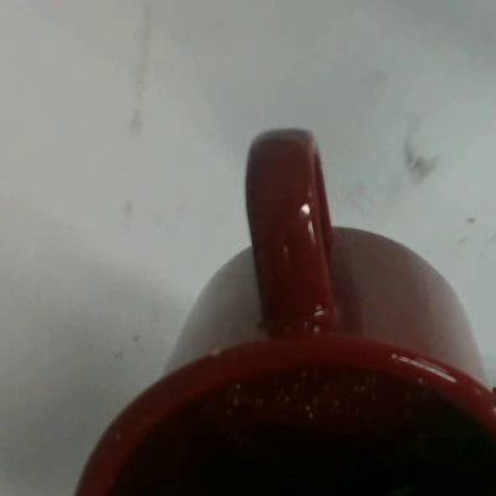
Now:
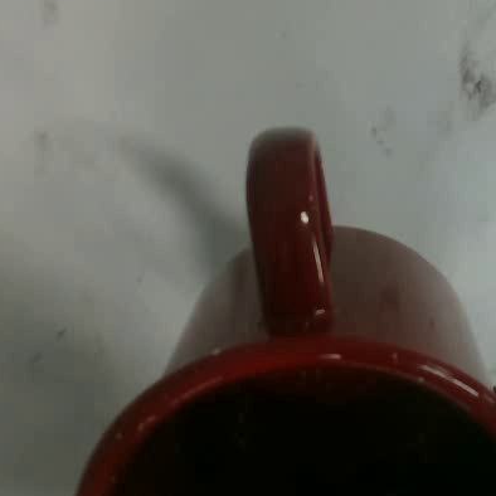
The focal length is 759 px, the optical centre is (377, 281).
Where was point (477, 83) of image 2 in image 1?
[417, 162]
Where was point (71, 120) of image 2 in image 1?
[148, 194]
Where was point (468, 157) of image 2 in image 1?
[414, 211]
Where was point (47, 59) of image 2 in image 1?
[134, 156]
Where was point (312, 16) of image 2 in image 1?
[306, 123]
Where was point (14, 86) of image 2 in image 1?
[112, 173]
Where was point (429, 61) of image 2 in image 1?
[384, 148]
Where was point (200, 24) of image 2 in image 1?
[234, 130]
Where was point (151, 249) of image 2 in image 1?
[198, 279]
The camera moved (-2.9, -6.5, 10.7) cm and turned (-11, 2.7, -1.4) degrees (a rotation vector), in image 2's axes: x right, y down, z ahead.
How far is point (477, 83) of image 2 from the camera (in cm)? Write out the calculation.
Match in image 1: (417, 162)
Lens distortion: small
Without the rotation = (417, 162) rotated by (11, -2.7, 1.4) degrees = (387, 7)
Disparity in x = 387 - 477 = -90 px
Pixels from centre = 387 - 377 = 10 px
Depth = (focal length · move right - pixels from centre · move ahead) / disparity = (759 · (-2.9) - 10 · 10.7) / (-90) = (-2201.1 - 107) / (-90) = -2308.1 / (-90) = 25.6 cm
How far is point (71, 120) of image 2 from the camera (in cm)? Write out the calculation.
Match in image 1: (148, 194)
Lens distortion: small
Without the rotation = (148, 194) rotated by (11, -2.7, 1.4) degrees = (102, 32)
Disparity in y = 32 - 120 = -88 px
Pixels from centre = 32 - 281 = -249 px
Depth = (focal length · move down - pixels from centre · move ahead) / disparity = (759 · (-6.5) - (-249) · 10.7) / (-88) = (-4933.5 - (-2664.3)) / (-88) = -2269.2 / (-88) = 25.8 cm
